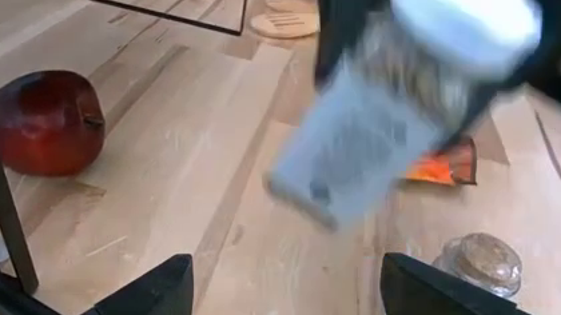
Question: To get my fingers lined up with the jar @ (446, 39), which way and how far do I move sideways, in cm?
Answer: right: 4.9 cm

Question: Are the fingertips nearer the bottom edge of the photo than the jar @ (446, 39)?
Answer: yes

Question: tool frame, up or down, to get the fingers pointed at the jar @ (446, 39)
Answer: up

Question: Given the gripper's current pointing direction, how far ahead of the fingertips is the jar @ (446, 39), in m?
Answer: 0.034 m

